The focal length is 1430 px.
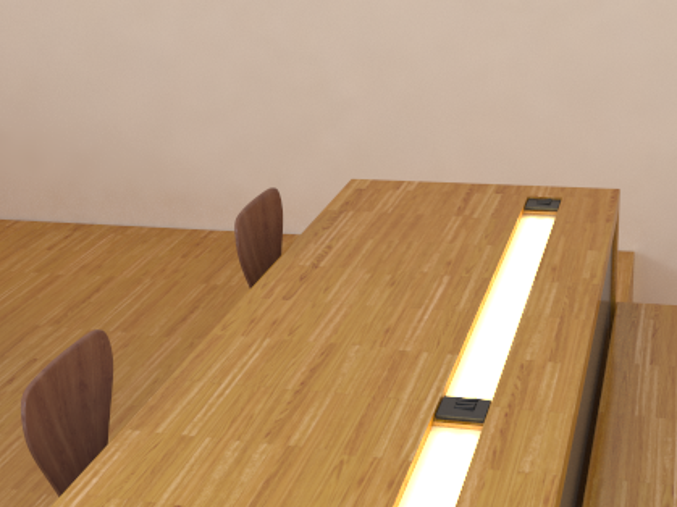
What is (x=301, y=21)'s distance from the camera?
18.3 feet

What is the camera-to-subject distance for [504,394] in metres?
2.66

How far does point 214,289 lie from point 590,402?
2.12m

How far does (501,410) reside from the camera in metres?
2.59

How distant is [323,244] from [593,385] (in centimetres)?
73

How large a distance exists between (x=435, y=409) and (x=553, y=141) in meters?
3.04

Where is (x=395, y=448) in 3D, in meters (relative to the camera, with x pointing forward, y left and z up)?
(2.45, -0.09, -0.33)

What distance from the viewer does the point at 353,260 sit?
11.3ft

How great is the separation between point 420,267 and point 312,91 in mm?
2365

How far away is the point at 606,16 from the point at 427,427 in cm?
313

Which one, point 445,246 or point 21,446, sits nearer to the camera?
point 445,246

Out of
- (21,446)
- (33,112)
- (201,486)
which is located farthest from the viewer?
(33,112)

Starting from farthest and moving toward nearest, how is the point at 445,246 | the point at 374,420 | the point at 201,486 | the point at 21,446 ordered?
the point at 21,446 > the point at 445,246 > the point at 374,420 > the point at 201,486

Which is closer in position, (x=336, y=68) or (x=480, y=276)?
(x=480, y=276)

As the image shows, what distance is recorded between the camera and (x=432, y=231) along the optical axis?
3681mm

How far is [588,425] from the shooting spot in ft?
10.8

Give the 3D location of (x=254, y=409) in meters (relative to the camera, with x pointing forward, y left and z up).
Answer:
(2.60, 0.15, -0.28)

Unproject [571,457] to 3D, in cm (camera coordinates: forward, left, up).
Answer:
(275, -43, -38)

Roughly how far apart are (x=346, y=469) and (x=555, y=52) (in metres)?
3.31

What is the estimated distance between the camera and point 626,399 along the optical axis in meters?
3.43

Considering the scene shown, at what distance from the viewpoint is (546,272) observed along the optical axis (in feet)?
11.0

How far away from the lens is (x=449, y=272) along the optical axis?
11.0 ft
